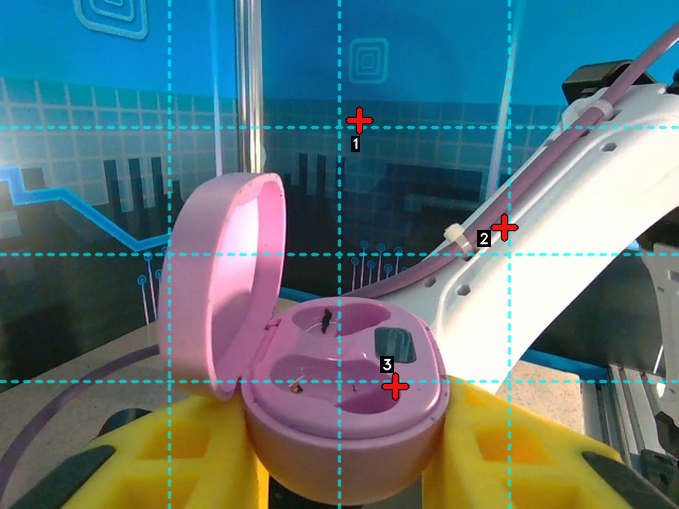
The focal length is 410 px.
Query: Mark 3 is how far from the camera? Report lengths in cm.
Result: 7.4 centimetres
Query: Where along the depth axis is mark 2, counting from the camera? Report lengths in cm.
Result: 19.1 centimetres
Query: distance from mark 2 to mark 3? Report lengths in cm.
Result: 13.8 centimetres
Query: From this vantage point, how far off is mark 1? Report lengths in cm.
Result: 78.3 centimetres
